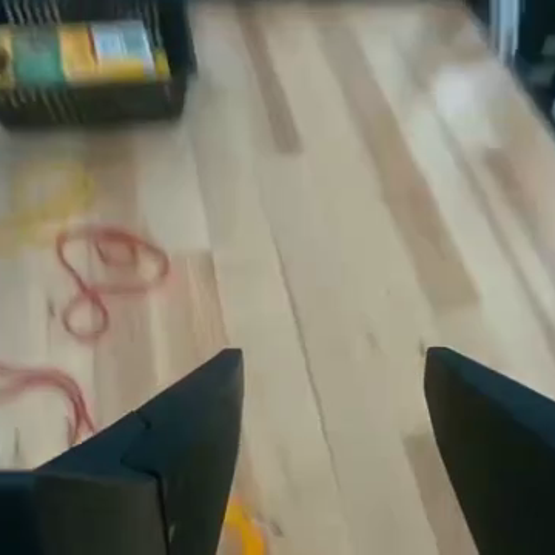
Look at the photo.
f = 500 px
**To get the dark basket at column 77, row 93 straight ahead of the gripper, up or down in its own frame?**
up

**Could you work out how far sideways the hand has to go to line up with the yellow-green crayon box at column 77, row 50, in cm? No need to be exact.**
17 cm left

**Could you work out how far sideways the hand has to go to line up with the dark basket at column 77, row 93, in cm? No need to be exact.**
16 cm left

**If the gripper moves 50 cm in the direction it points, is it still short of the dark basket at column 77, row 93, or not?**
no

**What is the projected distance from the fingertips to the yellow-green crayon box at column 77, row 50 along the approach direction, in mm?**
312 mm

